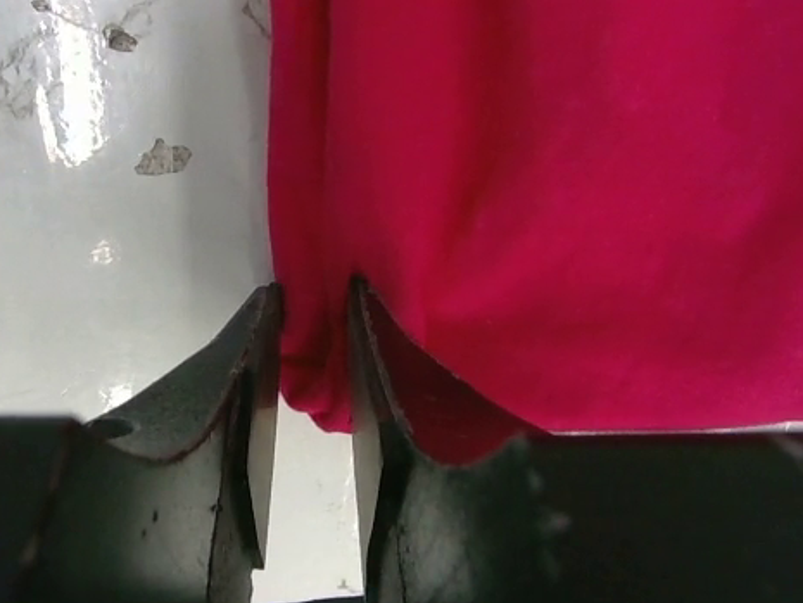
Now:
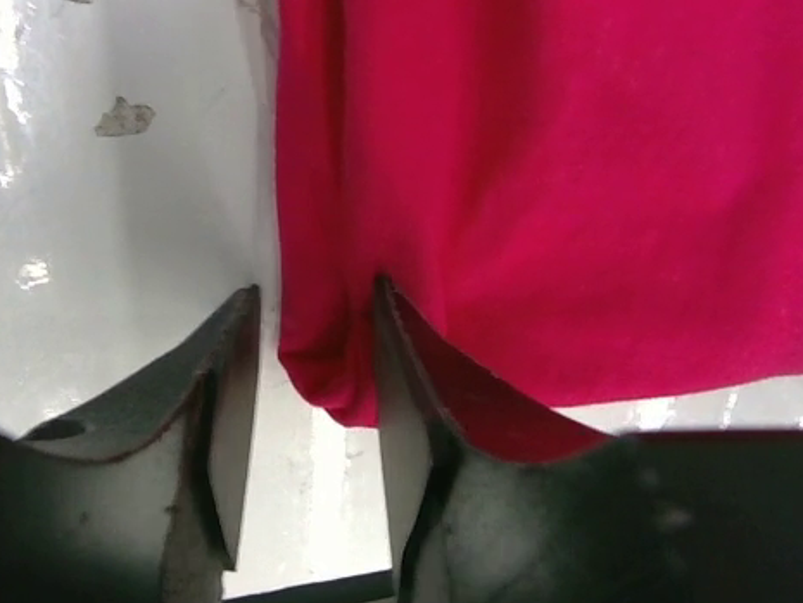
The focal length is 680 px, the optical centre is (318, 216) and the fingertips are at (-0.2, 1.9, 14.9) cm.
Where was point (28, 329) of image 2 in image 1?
[73, 347]
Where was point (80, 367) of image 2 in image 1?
[121, 381]
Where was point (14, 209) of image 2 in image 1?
[60, 240]
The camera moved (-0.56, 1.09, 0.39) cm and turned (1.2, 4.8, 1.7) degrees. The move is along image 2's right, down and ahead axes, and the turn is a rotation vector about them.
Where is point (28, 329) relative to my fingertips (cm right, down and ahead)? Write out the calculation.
Match in image 1: (73, 347)
Lens distortion: small
Corrected for the turn = (73, 347) rotated by (-1.2, -4.8, -1.7) degrees = (10, 375)
Disparity in y = 375 - 329 = 46 px
Pixels from centre = 375 - 216 = 159 px
Depth = (focal length × move down - pixels from centre × move ahead) / disparity = (680 × 1.09 - 159 × 0.39) / 46 = (741.2 - 62.01) / 46 = 679.19 / 46 = 14.8 cm
Right of the camera = (x - centre x) × depth / focal length = (28 - 318) × 14.8 / 680 = -6.3 cm
Down from the camera = (y - centre y) × depth / focal length = (329 - 216) × 14.8 / 680 = 2.5 cm
Offset = (right, down, depth) - fingertips = (-6.3, 2.5, 14.8) - (-0.2, 1.9, 14.9) = (-6.1, 0.6, -0.1) cm
Between the fingers? no
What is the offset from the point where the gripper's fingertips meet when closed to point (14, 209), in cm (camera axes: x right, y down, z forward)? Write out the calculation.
Match in image 1: (60, 240)
Lens distortion: small
Corrected for the turn = (60, 240) rotated by (-1.2, -4.8, -1.7) degrees = (-7, 264)
Disparity in y = 264 - 209 = 55 px
Pixels from centre = 264 - 216 = 48 px
Depth = (focal length × move down - pixels from centre × move ahead) / disparity = (680 × 1.09 - 48 × 0.39) / 55 = (741.2 - 18.72) / 55 = 722.48 / 55 = 13.1 cm
Right of the camera = (x - centre x) × depth / focal length = (14 - 318) × 13.1 / 680 = -5.9 cm
Down from the camera = (y - centre y) × depth / focal length = (209 - 216) × 13.1 / 680 = -0.1 cm
Offset = (right, down, depth) - fingertips = (-5.9, -0.1, 13.1) - (-0.2, 1.9, 14.9) = (-5.7, -2.0, -1.8) cm
Between the fingers? no
